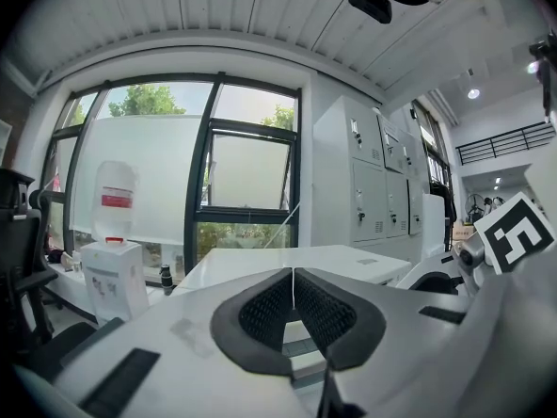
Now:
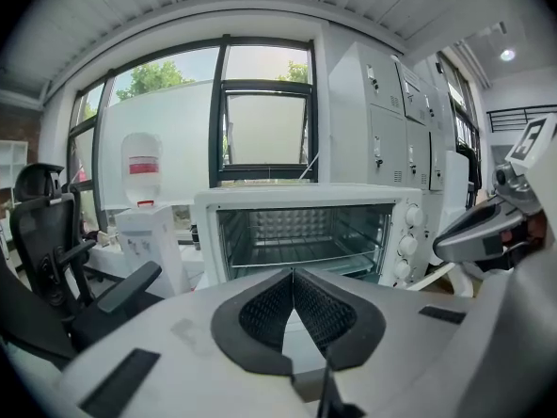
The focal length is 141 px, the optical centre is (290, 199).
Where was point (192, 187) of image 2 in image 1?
[166, 225]
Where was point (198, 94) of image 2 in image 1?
[186, 127]
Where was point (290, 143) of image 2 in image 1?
[271, 188]
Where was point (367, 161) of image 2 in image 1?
[349, 214]
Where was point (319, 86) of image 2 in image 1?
[303, 134]
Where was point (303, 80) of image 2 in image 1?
[288, 126]
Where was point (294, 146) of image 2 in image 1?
[275, 191]
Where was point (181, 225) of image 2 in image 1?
[150, 261]
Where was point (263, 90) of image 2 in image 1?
[249, 133]
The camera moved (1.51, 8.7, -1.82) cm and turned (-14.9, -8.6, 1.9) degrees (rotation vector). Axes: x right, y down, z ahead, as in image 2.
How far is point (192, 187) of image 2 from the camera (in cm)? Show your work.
In image 1: (166, 225)
Lens distortion: too large to triangulate
Depth ≈ 115.3 cm
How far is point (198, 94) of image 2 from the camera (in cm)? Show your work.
In image 1: (186, 127)
Lens distortion: too large to triangulate
Depth ≈ 101.4 cm
